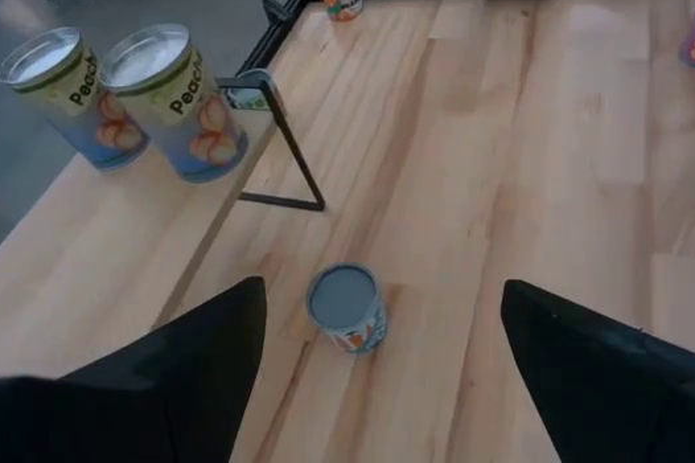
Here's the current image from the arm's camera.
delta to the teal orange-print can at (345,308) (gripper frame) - 1.7 centimeters to the left / 13.0 centimeters down / 21.8 centimeters forward
